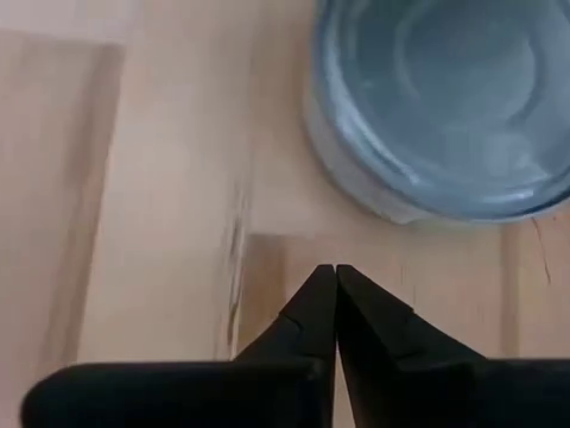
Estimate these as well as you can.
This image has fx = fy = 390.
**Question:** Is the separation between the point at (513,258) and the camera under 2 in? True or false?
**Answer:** False

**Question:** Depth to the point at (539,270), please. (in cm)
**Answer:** The camera is 12.1 cm from the point at (539,270).

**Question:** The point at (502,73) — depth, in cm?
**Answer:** Its depth is about 10.0 cm.

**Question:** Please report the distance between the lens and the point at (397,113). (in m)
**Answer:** 0.098 m, roughly.

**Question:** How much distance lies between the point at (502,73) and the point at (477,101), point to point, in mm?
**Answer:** Straight line: 11 mm.

